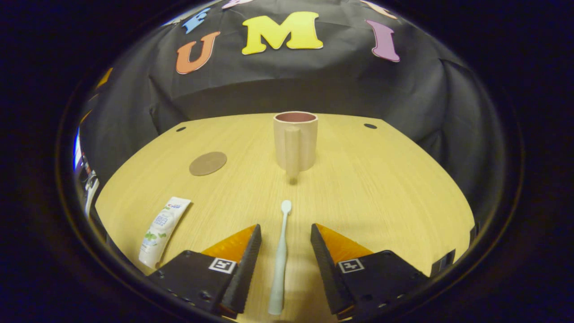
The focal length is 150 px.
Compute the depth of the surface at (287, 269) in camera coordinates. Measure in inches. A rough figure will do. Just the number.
5
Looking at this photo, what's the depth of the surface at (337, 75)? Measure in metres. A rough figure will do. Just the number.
0.46
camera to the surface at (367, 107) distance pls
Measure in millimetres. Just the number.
544
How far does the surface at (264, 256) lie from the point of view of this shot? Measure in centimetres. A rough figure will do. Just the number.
13
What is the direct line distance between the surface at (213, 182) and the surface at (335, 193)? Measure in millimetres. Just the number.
213
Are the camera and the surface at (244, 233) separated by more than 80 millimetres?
Yes.
